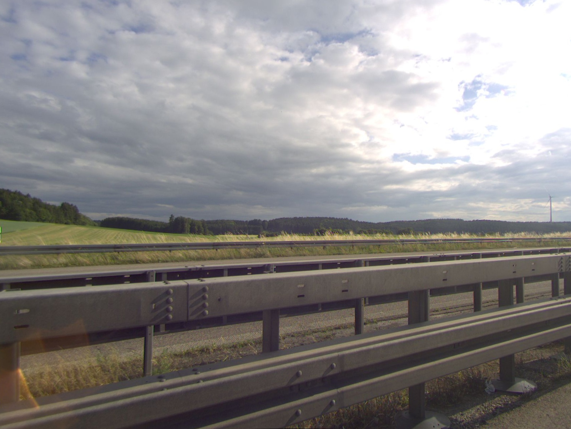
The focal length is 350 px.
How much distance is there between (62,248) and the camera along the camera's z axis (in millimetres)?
13369

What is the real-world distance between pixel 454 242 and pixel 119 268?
828 inches

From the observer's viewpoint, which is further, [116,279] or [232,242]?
[232,242]

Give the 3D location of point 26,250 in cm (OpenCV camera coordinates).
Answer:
(-919, 123, 1282)

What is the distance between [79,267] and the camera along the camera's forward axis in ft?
37.4

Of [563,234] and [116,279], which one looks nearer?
[116,279]

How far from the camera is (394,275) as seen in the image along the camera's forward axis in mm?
10619

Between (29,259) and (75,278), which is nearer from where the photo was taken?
(75,278)

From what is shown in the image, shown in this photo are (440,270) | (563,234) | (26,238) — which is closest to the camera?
(440,270)

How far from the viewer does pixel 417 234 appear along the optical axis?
23.8 metres

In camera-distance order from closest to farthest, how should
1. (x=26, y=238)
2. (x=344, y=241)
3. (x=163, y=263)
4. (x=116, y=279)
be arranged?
(x=116, y=279) < (x=163, y=263) < (x=26, y=238) < (x=344, y=241)

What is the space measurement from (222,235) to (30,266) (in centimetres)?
716

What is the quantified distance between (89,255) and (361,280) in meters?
10.4

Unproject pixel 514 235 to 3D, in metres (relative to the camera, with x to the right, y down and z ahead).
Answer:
(18.25, 1.58, 27.44)

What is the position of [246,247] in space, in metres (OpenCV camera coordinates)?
(-1.88, 1.52, 16.92)

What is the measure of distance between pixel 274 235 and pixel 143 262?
7142 mm

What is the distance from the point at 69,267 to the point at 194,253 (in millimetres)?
4933

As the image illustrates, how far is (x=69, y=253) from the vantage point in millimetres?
13427

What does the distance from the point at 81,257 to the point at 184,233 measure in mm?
4271

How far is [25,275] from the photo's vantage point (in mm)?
9926

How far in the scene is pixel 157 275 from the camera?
1009 cm

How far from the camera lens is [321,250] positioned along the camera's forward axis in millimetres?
18468

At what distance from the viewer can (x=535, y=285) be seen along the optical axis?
370 inches
